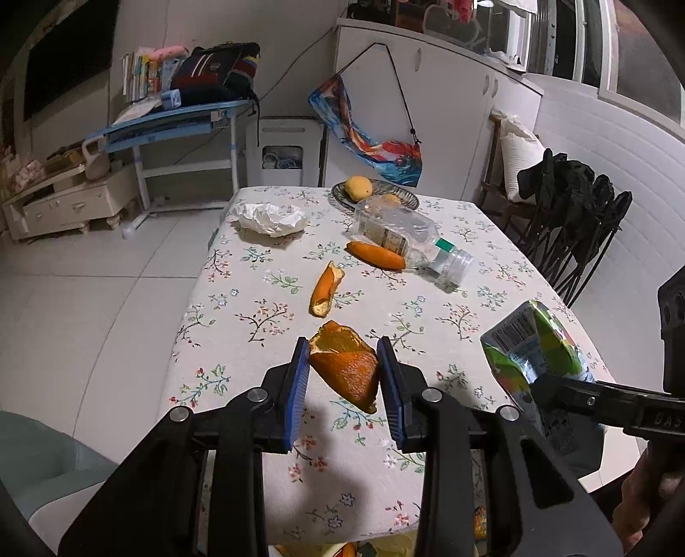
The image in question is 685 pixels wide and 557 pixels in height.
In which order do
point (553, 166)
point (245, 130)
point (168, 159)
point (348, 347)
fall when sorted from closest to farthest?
1. point (348, 347)
2. point (553, 166)
3. point (245, 130)
4. point (168, 159)

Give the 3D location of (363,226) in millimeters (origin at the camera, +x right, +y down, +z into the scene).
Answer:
(29, -66, 332)

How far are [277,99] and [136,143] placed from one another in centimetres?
73.5

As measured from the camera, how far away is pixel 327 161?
117.0 centimetres

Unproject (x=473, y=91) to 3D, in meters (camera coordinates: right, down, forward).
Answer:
(0.662, -0.934, 0.948)

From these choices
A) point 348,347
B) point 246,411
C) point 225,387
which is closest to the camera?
point 246,411

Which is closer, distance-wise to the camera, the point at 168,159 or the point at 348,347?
the point at 348,347

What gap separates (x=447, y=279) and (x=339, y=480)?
0.782 feet

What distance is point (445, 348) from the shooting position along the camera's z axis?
0.229 meters

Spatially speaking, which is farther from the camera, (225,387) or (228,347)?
(228,347)

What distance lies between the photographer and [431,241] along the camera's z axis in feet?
0.962

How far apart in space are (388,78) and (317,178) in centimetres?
60.3

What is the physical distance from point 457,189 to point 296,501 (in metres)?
1.525

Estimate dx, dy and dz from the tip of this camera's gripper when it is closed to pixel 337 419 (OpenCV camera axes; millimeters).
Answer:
(-2, 65, 39)

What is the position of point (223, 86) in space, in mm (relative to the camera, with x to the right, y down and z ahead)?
(-430, -703, 708)

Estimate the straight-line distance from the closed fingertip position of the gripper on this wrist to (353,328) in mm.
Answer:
109

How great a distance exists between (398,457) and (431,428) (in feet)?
0.375

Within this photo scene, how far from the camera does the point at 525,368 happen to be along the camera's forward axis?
0.392 feet

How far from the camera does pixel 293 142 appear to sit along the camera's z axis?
1.087 metres

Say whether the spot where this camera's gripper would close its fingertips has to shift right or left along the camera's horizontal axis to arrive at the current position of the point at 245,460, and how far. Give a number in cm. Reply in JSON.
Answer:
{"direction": "left", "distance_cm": 2.4}

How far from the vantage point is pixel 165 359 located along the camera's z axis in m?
0.605

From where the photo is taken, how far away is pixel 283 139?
1.069 metres

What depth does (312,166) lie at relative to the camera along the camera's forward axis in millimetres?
1178

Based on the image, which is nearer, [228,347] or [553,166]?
[228,347]

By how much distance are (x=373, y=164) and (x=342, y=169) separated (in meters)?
0.152

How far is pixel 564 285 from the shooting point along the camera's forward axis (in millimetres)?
891

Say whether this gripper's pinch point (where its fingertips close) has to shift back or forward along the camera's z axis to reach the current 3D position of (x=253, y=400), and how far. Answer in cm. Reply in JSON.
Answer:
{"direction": "back", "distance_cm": 5.4}
